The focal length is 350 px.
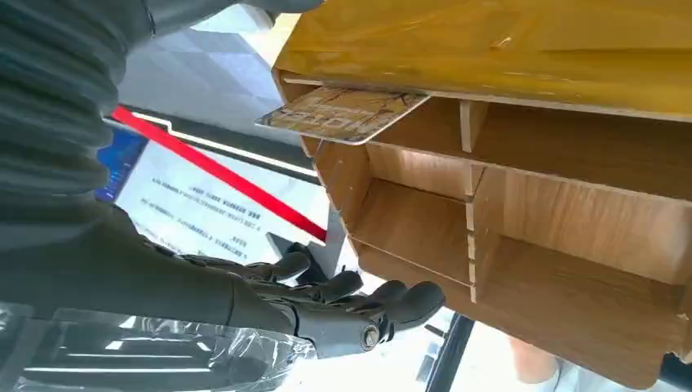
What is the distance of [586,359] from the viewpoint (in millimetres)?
194

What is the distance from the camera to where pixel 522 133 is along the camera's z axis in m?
0.14

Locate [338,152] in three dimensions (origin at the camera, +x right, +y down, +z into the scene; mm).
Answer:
(-6, -31, 236)

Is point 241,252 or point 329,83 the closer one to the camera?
point 329,83

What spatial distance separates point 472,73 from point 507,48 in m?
0.01

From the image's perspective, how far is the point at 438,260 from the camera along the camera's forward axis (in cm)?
23.1

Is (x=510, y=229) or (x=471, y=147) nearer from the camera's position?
(x=471, y=147)

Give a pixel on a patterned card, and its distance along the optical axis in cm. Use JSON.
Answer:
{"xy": [343, 113], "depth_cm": 13.1}

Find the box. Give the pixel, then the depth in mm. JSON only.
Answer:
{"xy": [522, 204], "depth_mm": 209}

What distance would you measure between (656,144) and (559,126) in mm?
30

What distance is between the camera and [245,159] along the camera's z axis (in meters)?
3.79

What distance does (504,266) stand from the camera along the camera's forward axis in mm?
231

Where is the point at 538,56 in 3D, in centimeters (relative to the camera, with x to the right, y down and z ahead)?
(6.2, -4.6, 11.2)

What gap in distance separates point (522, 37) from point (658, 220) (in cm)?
12.3

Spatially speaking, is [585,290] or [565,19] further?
[585,290]

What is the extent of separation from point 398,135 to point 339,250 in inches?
44.54

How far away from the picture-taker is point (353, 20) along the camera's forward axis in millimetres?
164

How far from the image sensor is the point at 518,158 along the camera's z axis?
13.5 cm

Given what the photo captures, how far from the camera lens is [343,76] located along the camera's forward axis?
0.15 metres
